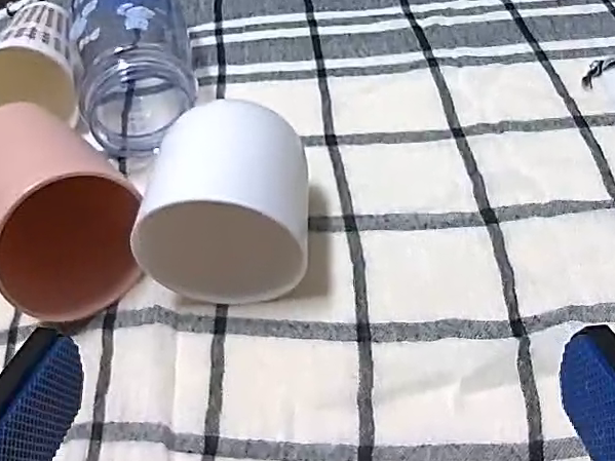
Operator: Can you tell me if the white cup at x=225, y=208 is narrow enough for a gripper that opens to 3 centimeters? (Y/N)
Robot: N
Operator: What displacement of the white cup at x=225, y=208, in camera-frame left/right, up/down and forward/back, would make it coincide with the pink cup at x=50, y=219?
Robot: left 8.9 centimeters / down 1.0 centimeters / forward 5.4 centimeters
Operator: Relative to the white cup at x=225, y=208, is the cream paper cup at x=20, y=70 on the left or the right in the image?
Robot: left
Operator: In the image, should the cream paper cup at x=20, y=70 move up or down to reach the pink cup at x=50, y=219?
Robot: down
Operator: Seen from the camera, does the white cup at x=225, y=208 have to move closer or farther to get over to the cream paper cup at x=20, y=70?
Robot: farther
